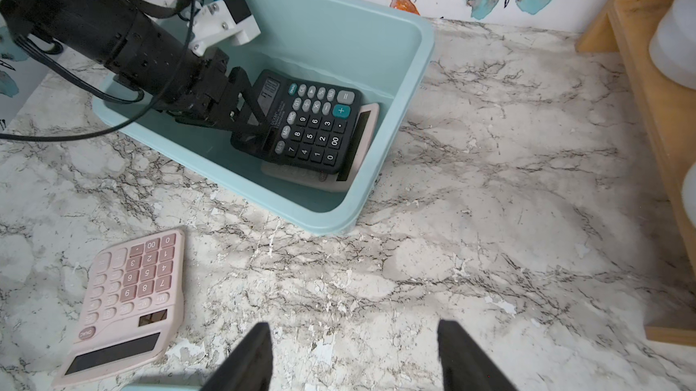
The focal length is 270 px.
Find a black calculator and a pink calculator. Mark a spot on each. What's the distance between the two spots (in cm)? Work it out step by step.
Black calculator: pixel (312, 111), depth ≈ 34.3 cm
Pink calculator: pixel (133, 302), depth ≈ 31.2 cm
Offset across the image ≈ 29.2 cm
Depth offset = 34.3 − 31.2 = 3.1 cm
Total distance = √(offset across the image² + depth offset²) = √(29.2² + 3.1²) = 29.4 cm
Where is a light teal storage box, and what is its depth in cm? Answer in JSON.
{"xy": [331, 38], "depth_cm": 31.9}
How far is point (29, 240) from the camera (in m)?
0.38
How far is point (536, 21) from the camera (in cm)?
41.3
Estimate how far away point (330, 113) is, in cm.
33.9
